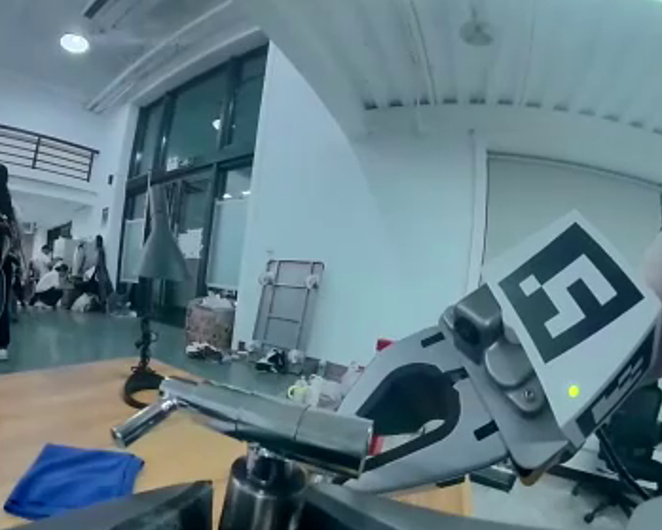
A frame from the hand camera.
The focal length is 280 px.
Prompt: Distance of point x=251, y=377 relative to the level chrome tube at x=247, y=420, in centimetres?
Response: about 253.8 centimetres

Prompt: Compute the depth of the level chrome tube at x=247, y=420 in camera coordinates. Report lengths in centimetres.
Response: about 6.4 centimetres

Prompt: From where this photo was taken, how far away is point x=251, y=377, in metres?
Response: about 2.326 metres

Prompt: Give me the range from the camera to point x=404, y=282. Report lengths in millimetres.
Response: about 2603 millimetres

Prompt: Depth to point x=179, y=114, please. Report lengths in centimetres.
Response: about 430.2 centimetres

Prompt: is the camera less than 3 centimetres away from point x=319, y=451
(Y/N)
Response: N

